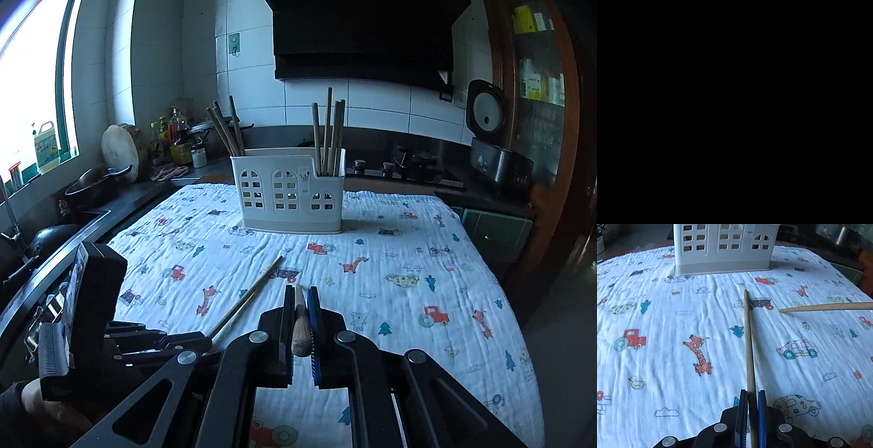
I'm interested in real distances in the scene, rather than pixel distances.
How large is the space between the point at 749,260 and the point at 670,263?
174 mm

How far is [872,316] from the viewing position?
270mm

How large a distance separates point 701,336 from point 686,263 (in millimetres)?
168

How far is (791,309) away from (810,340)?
0.051 m

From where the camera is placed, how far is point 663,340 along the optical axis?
17.4 centimetres

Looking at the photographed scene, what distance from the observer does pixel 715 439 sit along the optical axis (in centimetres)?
6.7

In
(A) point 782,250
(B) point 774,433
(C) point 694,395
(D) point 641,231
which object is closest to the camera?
(B) point 774,433

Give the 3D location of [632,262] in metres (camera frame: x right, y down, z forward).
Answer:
(-0.271, -0.198, 0.347)

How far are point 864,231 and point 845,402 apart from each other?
4.304 ft

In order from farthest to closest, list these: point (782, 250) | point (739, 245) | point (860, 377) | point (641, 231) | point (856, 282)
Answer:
point (856, 282), point (641, 231), point (782, 250), point (739, 245), point (860, 377)

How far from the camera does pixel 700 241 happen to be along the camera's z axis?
24.8 centimetres

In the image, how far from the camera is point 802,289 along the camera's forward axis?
281 mm

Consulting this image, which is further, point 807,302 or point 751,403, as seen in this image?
point 807,302

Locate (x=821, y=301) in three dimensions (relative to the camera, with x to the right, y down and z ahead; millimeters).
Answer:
(150, -65, 262)

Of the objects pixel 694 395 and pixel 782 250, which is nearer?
pixel 694 395

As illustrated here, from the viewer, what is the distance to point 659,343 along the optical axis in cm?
17.0

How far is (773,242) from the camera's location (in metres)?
0.286

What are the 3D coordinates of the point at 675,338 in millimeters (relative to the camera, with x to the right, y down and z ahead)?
(-67, 2, 178)

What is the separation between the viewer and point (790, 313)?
225mm

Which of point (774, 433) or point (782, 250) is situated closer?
point (774, 433)

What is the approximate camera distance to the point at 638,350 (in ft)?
0.533

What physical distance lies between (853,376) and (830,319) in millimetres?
105
